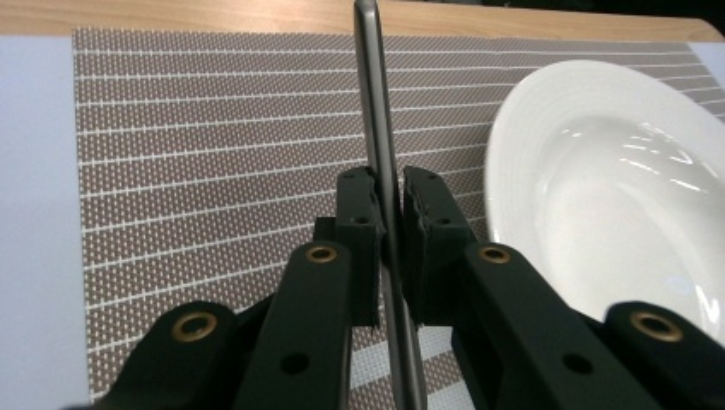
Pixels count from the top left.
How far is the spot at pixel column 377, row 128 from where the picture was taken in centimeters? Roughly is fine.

Approximately 10 centimeters.

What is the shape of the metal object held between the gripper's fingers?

Long, thin and narrow

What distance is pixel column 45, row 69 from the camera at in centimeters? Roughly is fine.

Looks like 14 centimeters.

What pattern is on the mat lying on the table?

White stripes on a brown-and-white weave

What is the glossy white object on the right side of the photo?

It is a white dish, like a plate or shallow bowl.

